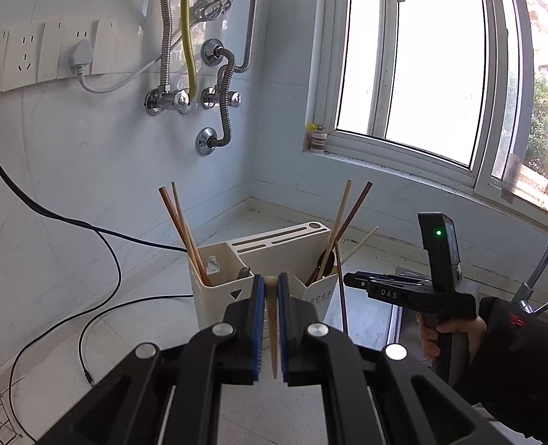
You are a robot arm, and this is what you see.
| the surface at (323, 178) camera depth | 26.5 inches |
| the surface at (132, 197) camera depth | 15.5 inches |
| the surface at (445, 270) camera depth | 8.0 inches |
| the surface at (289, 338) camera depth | 2.9 inches |
